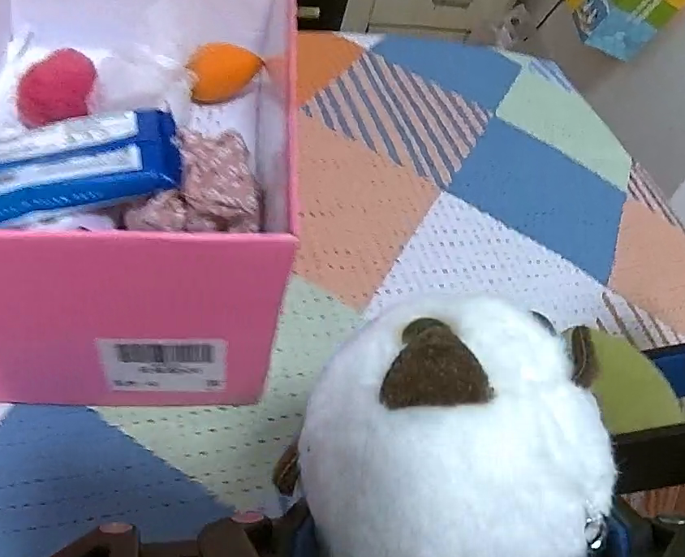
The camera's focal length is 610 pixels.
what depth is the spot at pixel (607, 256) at 37.8 cm
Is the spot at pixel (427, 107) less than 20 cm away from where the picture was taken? no
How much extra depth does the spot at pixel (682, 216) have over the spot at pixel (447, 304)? 79.1 cm
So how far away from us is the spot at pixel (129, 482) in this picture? 22.6 cm
